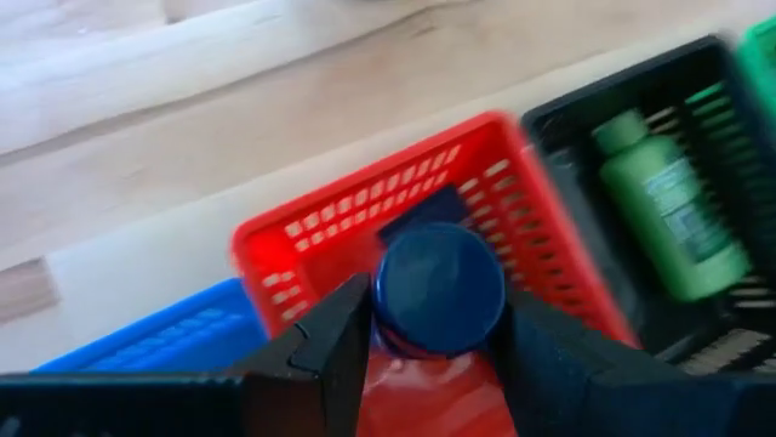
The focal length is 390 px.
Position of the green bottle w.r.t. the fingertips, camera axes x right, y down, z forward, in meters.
0.143, -0.005, 0.086

